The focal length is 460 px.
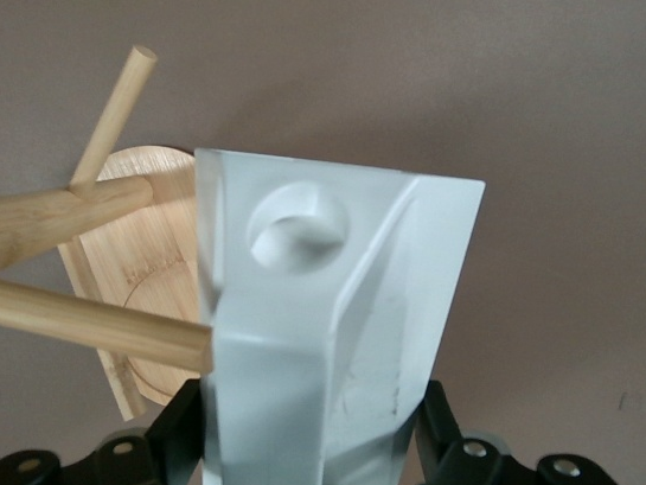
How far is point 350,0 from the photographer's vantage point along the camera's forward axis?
0.35 meters

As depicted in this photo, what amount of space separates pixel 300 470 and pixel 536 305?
37.4 cm

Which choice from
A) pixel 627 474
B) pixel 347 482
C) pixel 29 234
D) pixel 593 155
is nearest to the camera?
pixel 347 482

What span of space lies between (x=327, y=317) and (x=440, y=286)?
42 mm

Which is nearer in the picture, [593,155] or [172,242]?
[172,242]

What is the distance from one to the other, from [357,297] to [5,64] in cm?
35.6

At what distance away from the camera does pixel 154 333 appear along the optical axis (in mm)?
96

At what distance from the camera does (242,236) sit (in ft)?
0.35

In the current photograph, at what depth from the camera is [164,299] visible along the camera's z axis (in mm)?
366

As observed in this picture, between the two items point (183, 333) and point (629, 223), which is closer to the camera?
point (183, 333)

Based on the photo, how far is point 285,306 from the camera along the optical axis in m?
0.10

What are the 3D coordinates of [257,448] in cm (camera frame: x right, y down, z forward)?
(-1.5, 4.9, 10.8)

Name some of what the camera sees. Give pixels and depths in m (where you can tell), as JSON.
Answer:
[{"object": "rack", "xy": [98, 274]}, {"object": "cup", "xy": [326, 343], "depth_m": 0.092}]

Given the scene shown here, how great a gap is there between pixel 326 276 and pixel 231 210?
0.094 ft

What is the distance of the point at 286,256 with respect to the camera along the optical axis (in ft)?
0.35

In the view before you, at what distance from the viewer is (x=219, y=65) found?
0.35 m

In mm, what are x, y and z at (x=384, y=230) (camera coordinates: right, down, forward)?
(15, -3, 108)

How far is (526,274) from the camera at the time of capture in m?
0.41
